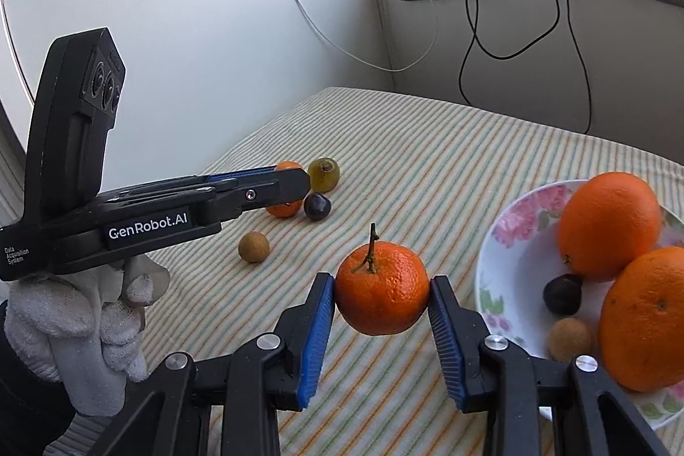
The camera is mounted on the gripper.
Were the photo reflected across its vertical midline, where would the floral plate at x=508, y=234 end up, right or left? Left
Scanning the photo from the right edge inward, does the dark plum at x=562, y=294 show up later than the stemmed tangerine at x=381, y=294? No
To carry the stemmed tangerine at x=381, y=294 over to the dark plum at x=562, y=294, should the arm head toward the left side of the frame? No
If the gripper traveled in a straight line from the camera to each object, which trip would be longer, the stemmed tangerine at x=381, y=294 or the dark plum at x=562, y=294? The dark plum
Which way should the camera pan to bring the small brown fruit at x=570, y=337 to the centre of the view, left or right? Right
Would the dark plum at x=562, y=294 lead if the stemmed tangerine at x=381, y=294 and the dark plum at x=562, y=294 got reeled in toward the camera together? No
